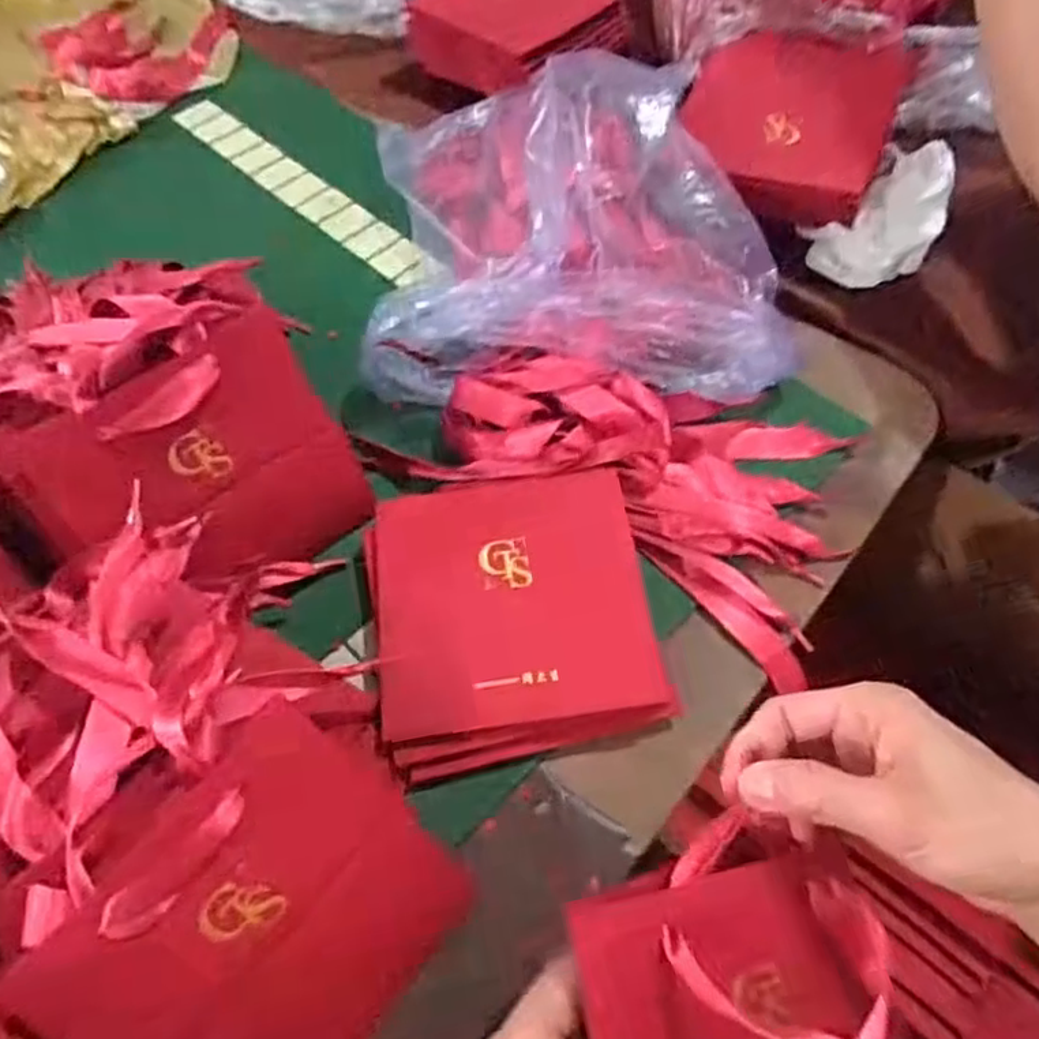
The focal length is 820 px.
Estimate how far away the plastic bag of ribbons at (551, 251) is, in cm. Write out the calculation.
Edge pixels: (361, 341), (794, 341)
True span ≈ 29.2 cm
Span in pixels = 794 - 361 = 433 px
Depth = focal length * true span / span in pixels = 820 * 29.2 / 433 = 55.3 cm
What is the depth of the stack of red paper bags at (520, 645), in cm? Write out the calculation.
Edge pixels: (376, 650), (644, 585)
True span ≈ 14.7 cm
Span in pixels = sqrt((644 - 376)^2 + (650 - 585)^2) = 276 px
Depth = focal length * true span / span in pixels = 820 * 14.7 / 276 = 43.7 cm
